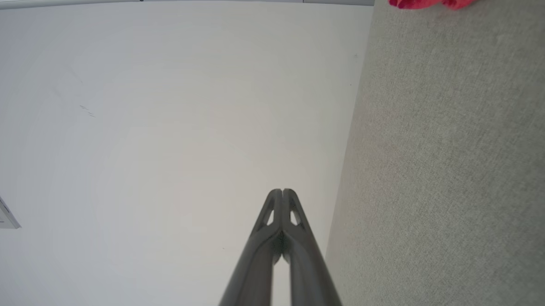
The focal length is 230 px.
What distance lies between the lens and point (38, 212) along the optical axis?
2.032 feet

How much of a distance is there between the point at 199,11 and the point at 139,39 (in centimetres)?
14.7

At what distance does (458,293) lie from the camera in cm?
14.6

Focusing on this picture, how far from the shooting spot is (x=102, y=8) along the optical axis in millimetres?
485

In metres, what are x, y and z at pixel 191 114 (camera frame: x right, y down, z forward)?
(-0.194, -0.091, 0.553)

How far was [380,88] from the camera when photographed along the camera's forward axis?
0.868 ft

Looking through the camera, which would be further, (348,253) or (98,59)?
(98,59)

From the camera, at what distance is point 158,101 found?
0.537 m

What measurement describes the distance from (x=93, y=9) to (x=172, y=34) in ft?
0.578

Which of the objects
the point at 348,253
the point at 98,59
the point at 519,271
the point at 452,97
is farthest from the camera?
the point at 98,59

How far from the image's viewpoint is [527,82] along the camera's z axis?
0.105 meters

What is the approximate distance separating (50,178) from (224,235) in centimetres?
47.6

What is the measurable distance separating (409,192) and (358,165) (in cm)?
12.7

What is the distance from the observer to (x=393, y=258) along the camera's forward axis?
22.5cm

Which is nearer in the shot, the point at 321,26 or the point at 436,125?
the point at 436,125

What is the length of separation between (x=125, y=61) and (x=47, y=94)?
211 mm

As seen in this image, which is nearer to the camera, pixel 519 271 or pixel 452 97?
pixel 519 271

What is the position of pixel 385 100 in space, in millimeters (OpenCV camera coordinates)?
(127, -59, 250)

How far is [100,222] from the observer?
0.631 meters

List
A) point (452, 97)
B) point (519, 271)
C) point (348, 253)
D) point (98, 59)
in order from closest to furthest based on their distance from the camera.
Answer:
point (519, 271)
point (452, 97)
point (348, 253)
point (98, 59)

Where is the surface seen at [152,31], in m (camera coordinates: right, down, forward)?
(-0.260, -0.265, 0.496)

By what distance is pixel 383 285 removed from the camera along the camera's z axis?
0.803 ft

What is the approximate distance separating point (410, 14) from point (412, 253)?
22.2cm
